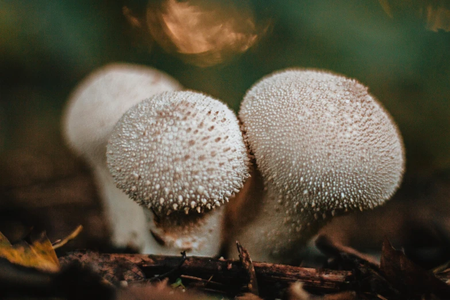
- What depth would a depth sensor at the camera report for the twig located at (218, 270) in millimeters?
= 105
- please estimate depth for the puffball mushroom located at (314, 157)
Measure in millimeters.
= 102
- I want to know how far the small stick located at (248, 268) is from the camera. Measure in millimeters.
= 104
